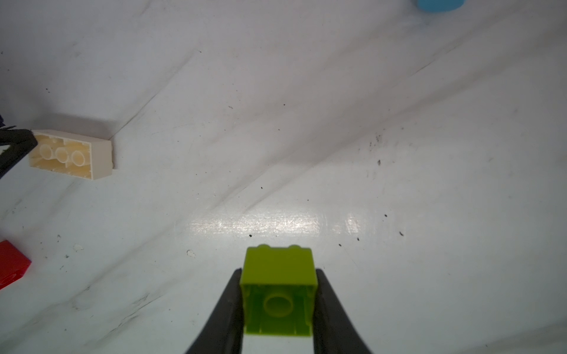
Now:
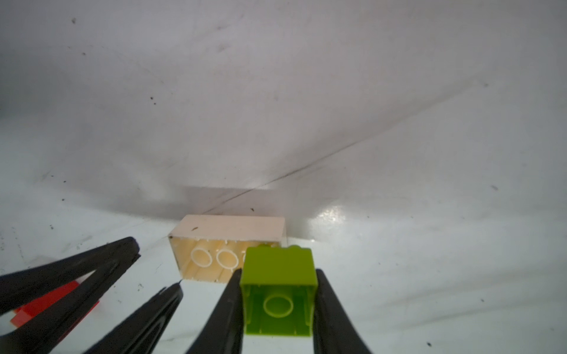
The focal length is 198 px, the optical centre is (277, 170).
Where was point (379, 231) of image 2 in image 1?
[187, 151]
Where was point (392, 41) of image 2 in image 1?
[152, 39]
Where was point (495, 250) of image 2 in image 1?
[249, 149]
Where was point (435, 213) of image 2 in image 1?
[209, 131]
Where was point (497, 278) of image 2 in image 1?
[261, 169]
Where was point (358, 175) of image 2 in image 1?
[163, 115]
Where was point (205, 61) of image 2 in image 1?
[70, 64]
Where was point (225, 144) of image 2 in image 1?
[90, 110]
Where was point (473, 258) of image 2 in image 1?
[241, 158]
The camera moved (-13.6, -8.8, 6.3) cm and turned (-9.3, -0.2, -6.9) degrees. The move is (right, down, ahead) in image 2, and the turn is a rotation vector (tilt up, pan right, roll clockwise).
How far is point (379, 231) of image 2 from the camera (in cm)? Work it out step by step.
Same point in image 1: (187, 151)
Lens distortion: small
With the camera's turn undone = (187, 151) rotated by (9.3, 0.2, 6.9) degrees = (190, 107)
Parallax in x = 190 - 379 = -189 px
Pixels from centre = 190 - 277 = -87 px
Depth = (focal length * move right - pixels from centre * move ahead) / parallax = (198 * (-13.6) - (-87) * 6.3) / (-189) = (-2692.8 - (-548.1)) / (-189) = -2144.7 / (-189) = 11.3 cm
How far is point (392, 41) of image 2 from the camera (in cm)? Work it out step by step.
Same point in image 1: (152, 39)
Lens distortion: small, but non-square pixels can throw off triangulation
Depth by eye ≈ 8.1 cm
